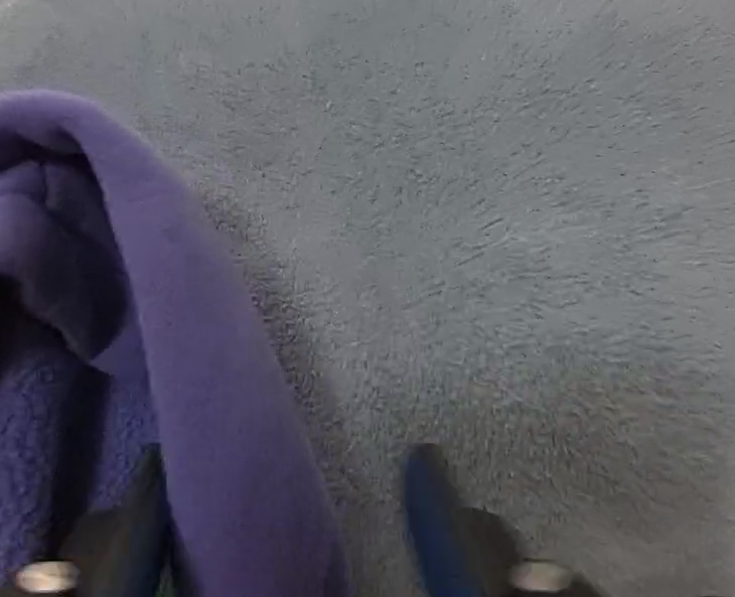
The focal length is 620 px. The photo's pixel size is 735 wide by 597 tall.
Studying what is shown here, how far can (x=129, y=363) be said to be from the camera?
0.143 metres

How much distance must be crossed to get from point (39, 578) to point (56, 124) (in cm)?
9.4

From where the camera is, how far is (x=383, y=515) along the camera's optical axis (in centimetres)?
13.7

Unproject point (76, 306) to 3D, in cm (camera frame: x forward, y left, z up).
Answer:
(13.1, 6.7, -0.2)

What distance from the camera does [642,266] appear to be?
0.486 feet

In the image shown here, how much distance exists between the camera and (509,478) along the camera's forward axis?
13.4 centimetres

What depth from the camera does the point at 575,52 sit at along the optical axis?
18.0cm

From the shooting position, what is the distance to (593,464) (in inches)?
5.17

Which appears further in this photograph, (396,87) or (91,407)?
(396,87)

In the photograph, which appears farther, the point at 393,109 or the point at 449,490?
the point at 393,109

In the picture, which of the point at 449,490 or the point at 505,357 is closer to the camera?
the point at 449,490

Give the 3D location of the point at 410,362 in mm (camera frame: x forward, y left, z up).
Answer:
(152, -11, -16)

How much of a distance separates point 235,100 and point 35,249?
0.105 m

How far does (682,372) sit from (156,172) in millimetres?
128

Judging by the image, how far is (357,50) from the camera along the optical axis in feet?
0.655

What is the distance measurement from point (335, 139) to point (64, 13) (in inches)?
7.12

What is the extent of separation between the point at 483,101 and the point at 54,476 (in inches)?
6.35

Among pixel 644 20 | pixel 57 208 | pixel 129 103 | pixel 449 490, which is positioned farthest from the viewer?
pixel 129 103

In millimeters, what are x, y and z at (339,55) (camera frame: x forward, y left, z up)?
(201, 8, 84)

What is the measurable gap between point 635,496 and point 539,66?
13.0 centimetres

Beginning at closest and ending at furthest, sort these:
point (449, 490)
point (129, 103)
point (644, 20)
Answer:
point (449, 490) < point (644, 20) < point (129, 103)

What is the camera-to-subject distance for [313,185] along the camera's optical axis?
7.10 inches

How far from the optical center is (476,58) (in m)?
0.188
